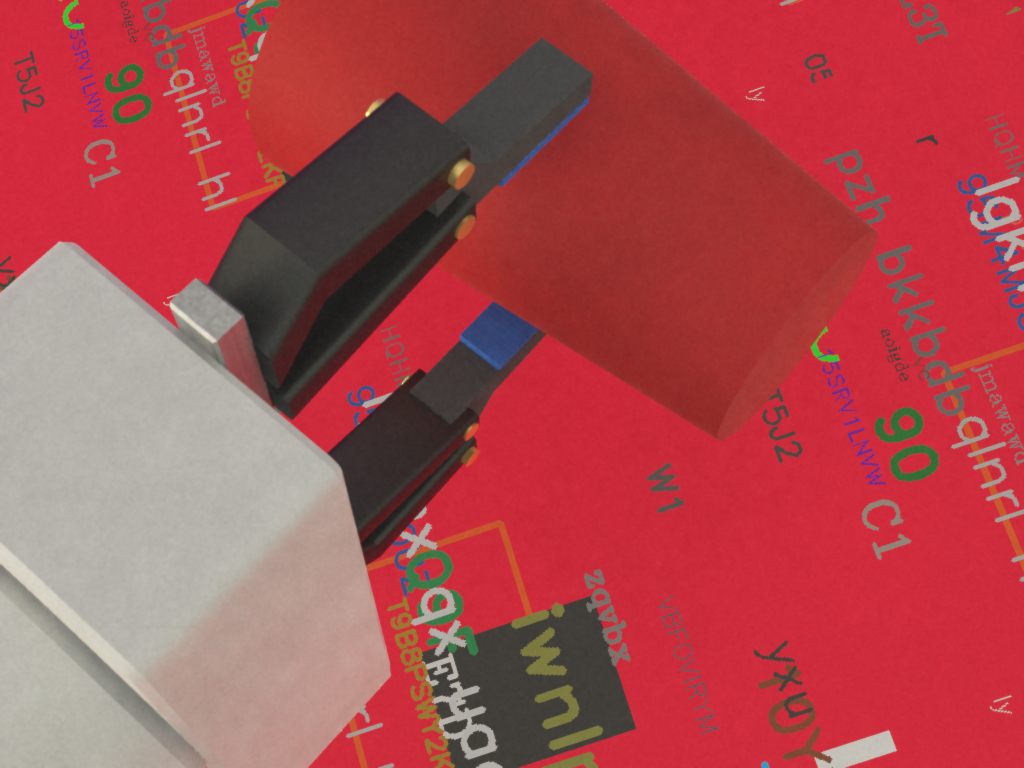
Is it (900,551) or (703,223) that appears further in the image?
(900,551)

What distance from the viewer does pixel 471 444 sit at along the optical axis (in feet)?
1.063

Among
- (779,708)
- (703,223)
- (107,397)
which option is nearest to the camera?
(107,397)

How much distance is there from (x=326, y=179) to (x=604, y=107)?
6.7cm

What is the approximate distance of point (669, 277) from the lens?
10.11 inches

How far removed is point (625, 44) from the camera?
27.2 centimetres

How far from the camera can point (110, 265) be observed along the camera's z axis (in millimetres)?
427

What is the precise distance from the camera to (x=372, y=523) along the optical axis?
0.977ft

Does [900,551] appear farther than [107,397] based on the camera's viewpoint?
Yes

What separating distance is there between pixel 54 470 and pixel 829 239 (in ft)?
0.450

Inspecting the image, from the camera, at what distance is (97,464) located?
0.655 ft

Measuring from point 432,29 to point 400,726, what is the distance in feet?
0.632

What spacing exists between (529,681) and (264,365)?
185 millimetres

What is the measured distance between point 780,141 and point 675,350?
16.4 cm

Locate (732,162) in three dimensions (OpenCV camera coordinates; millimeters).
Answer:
(40, -40, 261)

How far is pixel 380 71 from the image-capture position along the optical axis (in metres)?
0.268

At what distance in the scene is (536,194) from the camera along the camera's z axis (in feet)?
0.861

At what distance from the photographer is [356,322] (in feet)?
0.746

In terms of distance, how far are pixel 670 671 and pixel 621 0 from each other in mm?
193

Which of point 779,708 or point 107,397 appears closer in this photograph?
point 107,397

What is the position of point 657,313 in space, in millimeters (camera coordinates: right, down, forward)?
(26, -13, 259)

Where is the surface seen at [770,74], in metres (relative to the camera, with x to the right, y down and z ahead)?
(0.073, -0.088, 0.412)

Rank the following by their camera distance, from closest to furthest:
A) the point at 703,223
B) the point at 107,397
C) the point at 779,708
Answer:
the point at 107,397
the point at 703,223
the point at 779,708
